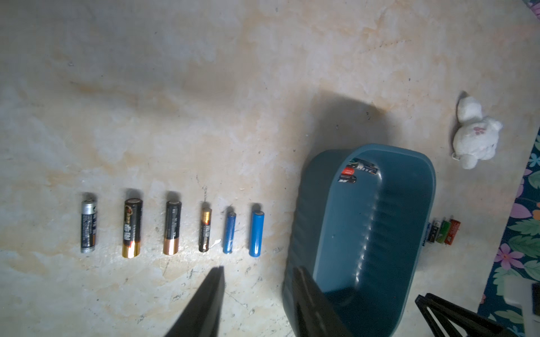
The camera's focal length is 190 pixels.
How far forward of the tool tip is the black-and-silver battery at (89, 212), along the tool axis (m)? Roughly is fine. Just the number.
0.06
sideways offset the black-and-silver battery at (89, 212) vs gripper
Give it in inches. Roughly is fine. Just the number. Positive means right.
-6
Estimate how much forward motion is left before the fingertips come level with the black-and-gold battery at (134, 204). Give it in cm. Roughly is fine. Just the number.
7
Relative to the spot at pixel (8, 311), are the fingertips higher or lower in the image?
higher
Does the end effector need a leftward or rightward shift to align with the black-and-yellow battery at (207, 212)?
left
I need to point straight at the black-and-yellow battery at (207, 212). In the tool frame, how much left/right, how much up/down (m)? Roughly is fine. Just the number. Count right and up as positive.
(-0.06, -0.04)
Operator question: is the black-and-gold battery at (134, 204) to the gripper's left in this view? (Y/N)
Y
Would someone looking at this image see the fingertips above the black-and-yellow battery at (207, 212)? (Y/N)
N
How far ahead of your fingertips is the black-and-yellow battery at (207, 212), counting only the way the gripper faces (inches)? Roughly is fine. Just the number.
4
